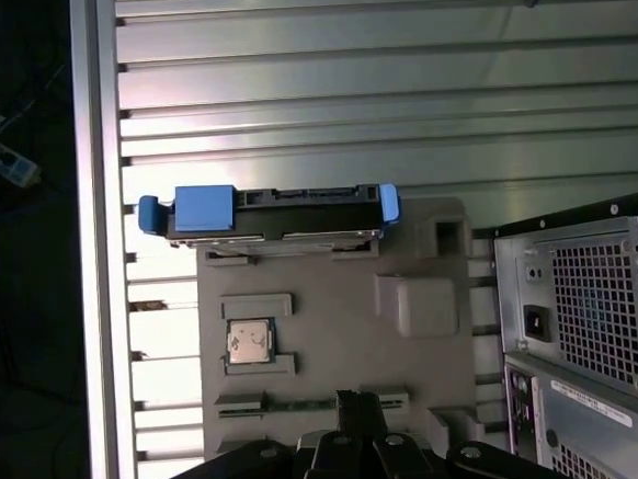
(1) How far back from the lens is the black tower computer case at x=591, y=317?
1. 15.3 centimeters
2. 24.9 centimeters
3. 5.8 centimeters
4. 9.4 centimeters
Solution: 2
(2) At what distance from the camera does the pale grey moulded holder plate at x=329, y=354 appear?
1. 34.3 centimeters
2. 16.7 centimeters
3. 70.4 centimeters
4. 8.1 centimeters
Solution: 1
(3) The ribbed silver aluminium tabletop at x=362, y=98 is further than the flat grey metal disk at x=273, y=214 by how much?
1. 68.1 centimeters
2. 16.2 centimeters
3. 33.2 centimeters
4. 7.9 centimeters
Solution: 2
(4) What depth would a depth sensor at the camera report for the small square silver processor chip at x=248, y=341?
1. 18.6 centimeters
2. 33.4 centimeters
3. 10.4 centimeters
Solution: 2
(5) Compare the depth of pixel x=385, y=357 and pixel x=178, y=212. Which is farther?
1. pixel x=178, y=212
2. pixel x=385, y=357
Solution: 2
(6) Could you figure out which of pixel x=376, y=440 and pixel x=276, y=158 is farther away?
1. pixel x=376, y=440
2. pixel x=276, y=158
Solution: 2
